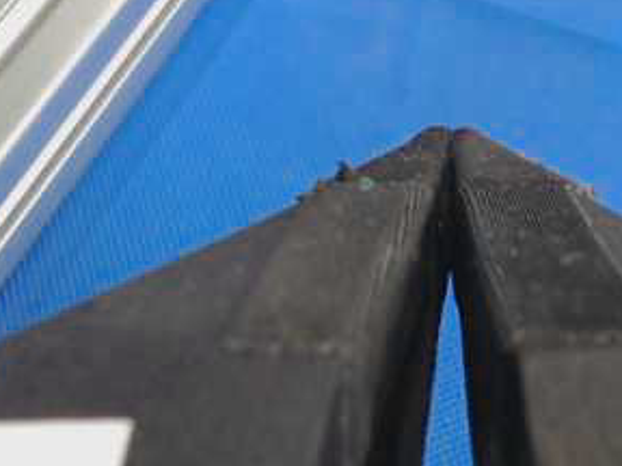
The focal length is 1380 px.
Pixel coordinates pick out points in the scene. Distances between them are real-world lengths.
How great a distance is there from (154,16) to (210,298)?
183 mm

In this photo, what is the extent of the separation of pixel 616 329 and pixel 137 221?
173 mm

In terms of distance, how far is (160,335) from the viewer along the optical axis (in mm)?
83

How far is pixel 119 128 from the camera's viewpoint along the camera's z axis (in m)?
0.260

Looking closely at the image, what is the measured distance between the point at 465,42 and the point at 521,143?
0.089ft

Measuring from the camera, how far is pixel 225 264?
9.8cm

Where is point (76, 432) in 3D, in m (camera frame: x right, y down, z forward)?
(-0.012, 0.010, 0.071)

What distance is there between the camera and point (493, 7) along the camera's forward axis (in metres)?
0.276

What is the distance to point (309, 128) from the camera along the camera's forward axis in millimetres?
260

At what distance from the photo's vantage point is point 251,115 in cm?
26.1

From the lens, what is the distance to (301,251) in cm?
10.0

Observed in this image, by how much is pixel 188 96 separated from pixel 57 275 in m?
0.045

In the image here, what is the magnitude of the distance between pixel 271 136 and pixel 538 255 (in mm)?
162

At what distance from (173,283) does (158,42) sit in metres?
0.176

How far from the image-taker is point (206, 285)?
92mm

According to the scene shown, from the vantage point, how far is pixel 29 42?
0.249m

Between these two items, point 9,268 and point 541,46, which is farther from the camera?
point 541,46

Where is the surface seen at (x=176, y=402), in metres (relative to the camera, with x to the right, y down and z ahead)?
(-0.007, 0.009, 0.073)

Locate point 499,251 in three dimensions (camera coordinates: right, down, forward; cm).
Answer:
(1.4, 0.1, 10.1)
